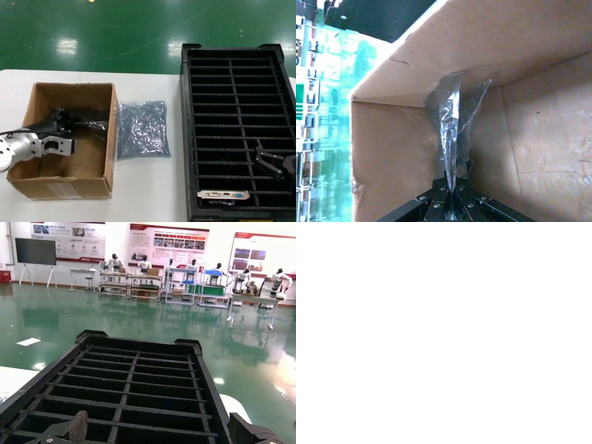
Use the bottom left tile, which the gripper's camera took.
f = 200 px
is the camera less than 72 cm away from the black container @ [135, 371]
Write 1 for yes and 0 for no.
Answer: 1
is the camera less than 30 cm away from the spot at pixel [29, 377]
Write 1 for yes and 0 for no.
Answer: 0
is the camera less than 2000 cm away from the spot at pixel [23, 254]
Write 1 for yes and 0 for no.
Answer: 1
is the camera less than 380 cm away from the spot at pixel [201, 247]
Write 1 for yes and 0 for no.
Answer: 0
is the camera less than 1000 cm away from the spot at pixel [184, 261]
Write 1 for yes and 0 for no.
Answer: 1
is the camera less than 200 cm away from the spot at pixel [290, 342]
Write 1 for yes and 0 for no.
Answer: 0
